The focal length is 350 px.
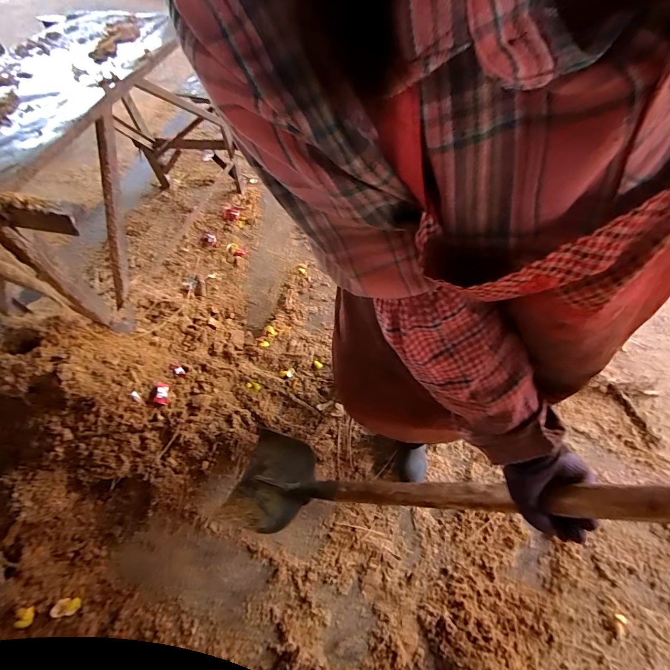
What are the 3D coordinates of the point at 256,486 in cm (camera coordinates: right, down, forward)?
(-22.9, 44.0, 100.3)

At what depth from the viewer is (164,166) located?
75.65 inches

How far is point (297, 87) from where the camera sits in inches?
6.29

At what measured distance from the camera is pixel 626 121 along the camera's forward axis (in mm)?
135

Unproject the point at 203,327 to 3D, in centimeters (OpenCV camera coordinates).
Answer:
(-51.3, -2.8, 134.6)

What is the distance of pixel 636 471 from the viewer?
112.3 cm

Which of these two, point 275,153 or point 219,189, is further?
point 219,189

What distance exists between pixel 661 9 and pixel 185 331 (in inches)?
55.03

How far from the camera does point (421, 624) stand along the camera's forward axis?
2.964 feet

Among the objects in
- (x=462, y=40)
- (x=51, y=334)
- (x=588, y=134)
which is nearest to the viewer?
(x=462, y=40)

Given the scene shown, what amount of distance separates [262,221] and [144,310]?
754 mm

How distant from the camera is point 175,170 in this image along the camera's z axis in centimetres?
213.1

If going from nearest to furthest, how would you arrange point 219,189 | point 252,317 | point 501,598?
point 501,598, point 252,317, point 219,189

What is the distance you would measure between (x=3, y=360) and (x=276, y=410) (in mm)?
828

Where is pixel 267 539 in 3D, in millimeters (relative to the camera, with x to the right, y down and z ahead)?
(-202, 606, 1024)

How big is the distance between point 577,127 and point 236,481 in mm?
1180

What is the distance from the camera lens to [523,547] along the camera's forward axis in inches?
38.81

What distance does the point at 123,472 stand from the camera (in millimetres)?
1067

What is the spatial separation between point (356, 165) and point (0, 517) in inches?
55.03

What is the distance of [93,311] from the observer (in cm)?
110.0

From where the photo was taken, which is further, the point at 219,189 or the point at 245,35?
the point at 219,189

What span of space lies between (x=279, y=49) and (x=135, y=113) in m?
2.101

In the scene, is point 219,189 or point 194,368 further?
point 219,189
